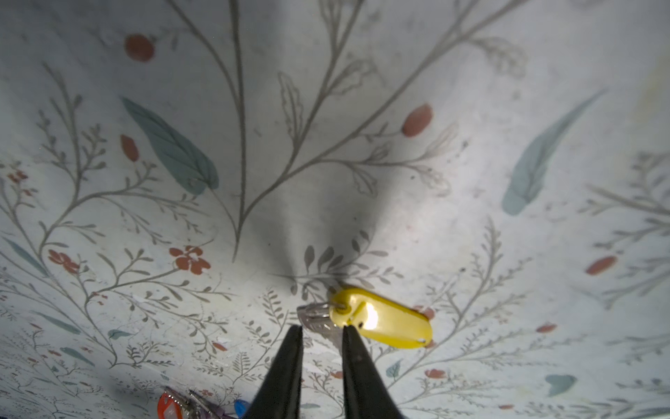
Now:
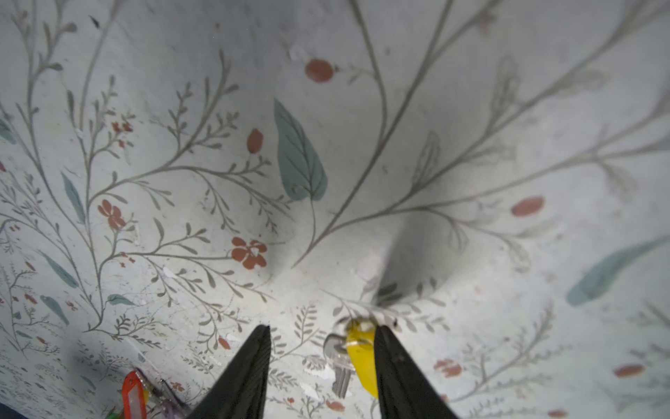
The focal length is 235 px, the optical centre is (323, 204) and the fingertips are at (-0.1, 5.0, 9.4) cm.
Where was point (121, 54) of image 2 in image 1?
out of view
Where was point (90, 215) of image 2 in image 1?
[48, 267]
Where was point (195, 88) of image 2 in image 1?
[48, 112]
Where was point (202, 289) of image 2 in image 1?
[173, 305]
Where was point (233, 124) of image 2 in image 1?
[101, 137]
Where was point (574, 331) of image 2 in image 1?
[527, 241]
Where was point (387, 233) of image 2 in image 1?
[296, 199]
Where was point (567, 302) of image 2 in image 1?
[505, 213]
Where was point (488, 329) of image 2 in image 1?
[439, 265]
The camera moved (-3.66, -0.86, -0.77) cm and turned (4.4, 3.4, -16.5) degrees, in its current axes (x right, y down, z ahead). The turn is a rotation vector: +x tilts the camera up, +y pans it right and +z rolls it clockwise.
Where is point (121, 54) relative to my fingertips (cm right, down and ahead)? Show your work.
Same point in image 1: out of view, so can't triangulate
Estimated depth ≈ 7.9 cm
Right of the camera ≈ -6.8 cm
Down from the camera ≈ -4.7 cm
Offset = (right, down, depth) - fingertips = (-6.8, -4.7, 7.9) - (-0.1, 5.0, 9.4) = (-6.7, -9.7, -1.5) cm
Between the fingers? no
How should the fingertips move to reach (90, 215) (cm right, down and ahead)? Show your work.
Same point in image 1: (48, 267)
Lens distortion: small
Without the rotation = (48, 267) rotated by (-4.4, -3.4, 16.5) degrees = (-1, 201)
Disparity in x = -1 - 90 = -91 px
Pixels from centre = -1 - 323 = -324 px
Depth = (focal length × move right - pixels from centre × move ahead) / disparity = (235 × (-3.66) - (-324) × (-0.77)) / (-91) = (-860.1 - 249.48) / (-91) = -1109.58 / (-91) = 12.2 cm
Right of the camera = (x - centre x) × depth / focal length = (90 - 323) × 12.2 / 235 = -12.1 cm
Down from the camera = (y - centre y) × depth / focal length = (215 - 204) × 12.2 / 235 = 0.6 cm
Offset = (right, down, depth) - fingertips = (-12.1, 0.6, 12.2) - (-0.1, 5.0, 9.4) = (-12.0, -4.4, 2.8) cm
Between the fingers? no
